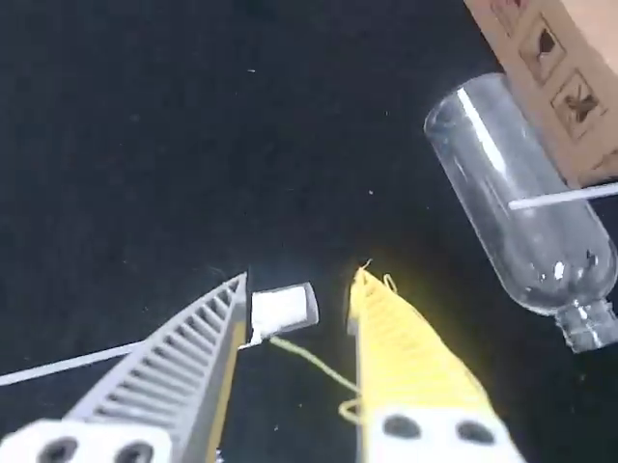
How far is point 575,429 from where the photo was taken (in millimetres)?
173

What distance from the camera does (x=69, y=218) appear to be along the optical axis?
22.7 cm

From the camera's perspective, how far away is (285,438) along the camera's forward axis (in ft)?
0.58

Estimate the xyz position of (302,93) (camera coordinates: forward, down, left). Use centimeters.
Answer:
(25.1, -7.7, -0.2)

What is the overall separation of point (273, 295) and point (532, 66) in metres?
0.17

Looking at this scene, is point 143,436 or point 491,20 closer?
point 143,436

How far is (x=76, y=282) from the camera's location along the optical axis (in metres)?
0.21

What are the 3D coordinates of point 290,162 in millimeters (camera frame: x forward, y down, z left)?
(231, -35, 5)

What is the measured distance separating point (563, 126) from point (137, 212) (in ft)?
0.70

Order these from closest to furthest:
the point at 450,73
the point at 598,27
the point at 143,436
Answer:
the point at 143,436, the point at 598,27, the point at 450,73

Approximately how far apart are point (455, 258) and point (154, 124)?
0.579 feet

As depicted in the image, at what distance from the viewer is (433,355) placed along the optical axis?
97mm

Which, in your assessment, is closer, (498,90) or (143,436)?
(143,436)

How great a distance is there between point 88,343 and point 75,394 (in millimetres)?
21

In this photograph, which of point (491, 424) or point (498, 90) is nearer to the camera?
point (491, 424)

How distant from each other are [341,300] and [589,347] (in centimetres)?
9.6

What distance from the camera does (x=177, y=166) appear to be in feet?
0.78

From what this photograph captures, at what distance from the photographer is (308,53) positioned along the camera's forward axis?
10.38 inches

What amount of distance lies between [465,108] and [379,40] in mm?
99

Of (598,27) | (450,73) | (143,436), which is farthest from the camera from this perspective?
(450,73)

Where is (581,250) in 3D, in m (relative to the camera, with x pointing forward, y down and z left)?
(0.166, 0.008, -0.106)

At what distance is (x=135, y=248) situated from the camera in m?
0.22

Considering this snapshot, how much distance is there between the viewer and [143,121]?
251mm
